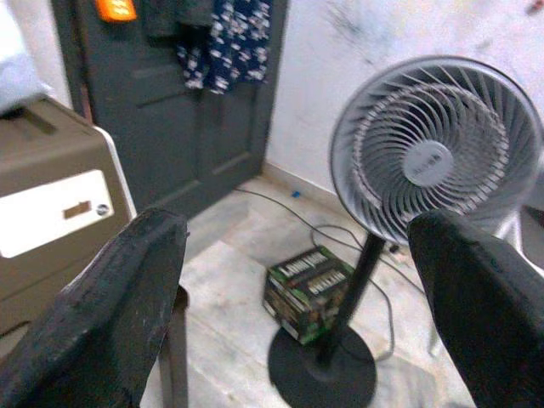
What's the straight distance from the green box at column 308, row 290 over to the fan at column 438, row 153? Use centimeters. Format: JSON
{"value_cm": 56.2}

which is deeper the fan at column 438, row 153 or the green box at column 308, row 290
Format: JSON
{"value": "green box"}

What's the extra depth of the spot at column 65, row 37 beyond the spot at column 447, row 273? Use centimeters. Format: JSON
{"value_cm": 59.8}

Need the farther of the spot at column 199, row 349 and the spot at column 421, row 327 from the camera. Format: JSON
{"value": "spot at column 421, row 327"}

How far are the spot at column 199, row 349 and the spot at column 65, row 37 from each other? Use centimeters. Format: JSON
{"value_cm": 76.7}

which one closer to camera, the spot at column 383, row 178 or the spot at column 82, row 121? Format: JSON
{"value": "spot at column 82, row 121"}

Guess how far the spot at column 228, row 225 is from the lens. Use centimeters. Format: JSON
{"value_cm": 127.0}

